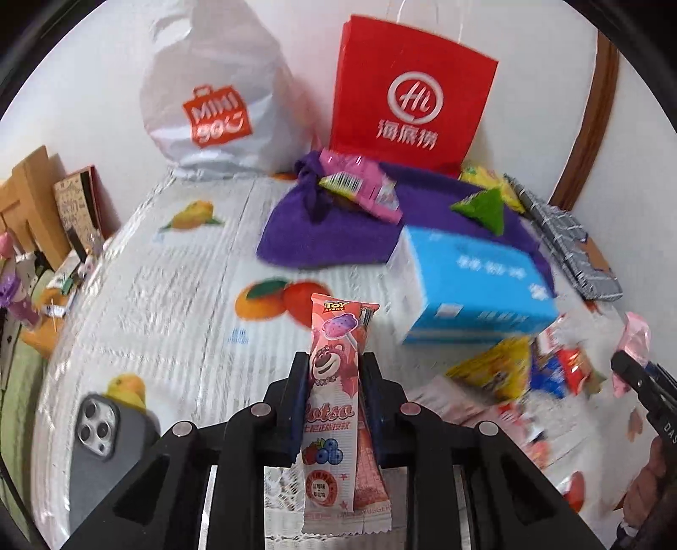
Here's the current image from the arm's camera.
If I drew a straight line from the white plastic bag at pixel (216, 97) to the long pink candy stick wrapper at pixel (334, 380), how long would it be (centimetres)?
about 35.4 centimeters

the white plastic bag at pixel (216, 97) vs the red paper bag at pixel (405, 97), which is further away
the red paper bag

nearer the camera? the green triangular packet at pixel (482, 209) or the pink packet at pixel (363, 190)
the pink packet

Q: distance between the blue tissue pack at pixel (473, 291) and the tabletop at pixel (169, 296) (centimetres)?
about 25.2 centimeters

